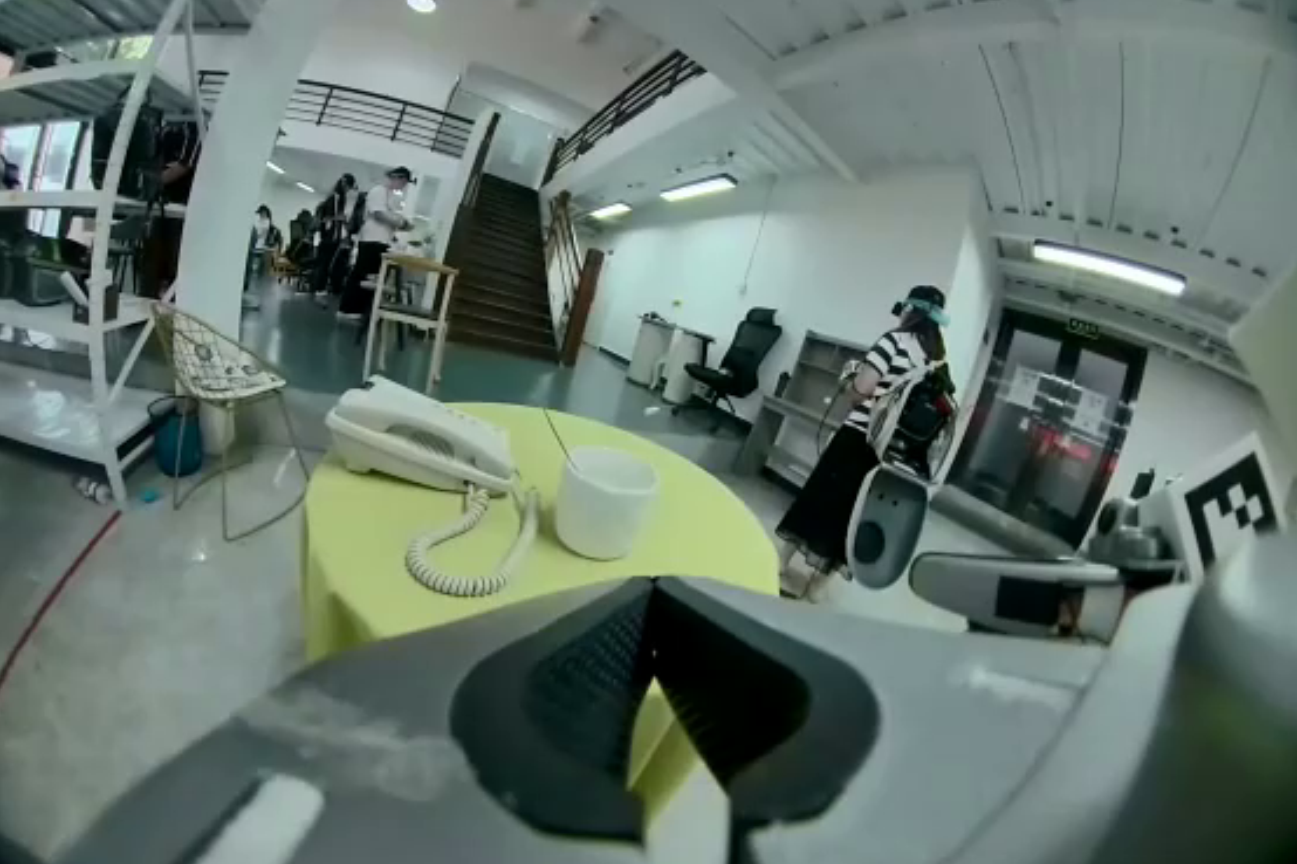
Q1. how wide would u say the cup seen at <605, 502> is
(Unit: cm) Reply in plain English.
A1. About 8.5cm, judging by the image.

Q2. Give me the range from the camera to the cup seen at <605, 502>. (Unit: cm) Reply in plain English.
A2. The cup seen at <605, 502> sits about 30.3cm away.

